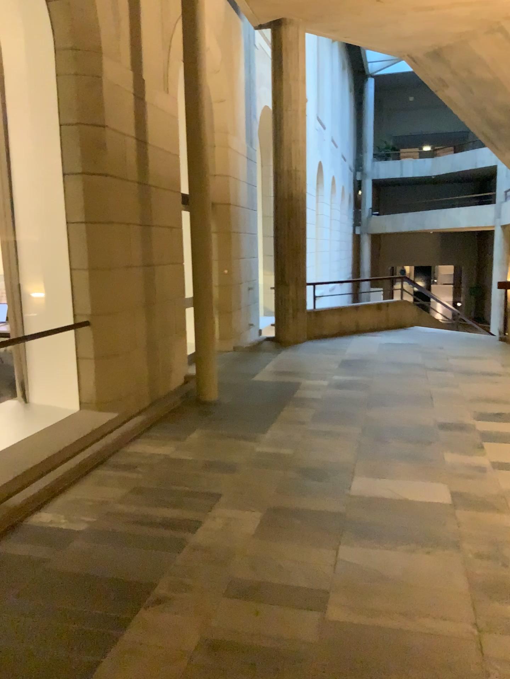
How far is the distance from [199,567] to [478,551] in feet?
4.49

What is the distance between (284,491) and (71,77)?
3.65 meters

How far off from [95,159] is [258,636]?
12.8 feet

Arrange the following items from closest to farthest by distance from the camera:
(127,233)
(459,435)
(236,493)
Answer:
(236,493) < (459,435) < (127,233)

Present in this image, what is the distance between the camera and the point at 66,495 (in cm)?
350

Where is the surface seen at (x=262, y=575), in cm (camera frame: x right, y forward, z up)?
(4, 262, -112)

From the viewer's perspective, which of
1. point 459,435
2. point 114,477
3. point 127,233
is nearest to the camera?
point 114,477

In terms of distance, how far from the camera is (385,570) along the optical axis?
2.65 m

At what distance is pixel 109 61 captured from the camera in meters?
4.64

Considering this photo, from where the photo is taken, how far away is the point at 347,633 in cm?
221

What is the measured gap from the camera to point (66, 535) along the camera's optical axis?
3.01m

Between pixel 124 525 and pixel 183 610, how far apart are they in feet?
2.82

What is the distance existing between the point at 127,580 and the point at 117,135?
3.59 metres

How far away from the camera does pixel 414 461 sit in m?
3.94

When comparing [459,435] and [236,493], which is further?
[459,435]

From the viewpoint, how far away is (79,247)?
4.80 m

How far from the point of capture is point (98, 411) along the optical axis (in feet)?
16.3

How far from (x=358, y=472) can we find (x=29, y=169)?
11.5 feet

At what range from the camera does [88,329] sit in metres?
4.93

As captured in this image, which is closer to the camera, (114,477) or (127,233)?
(114,477)

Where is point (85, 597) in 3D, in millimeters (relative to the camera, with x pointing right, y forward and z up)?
(-738, 2479, -1158)

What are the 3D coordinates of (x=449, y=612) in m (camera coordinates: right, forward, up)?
(0.80, 2.34, -1.16)
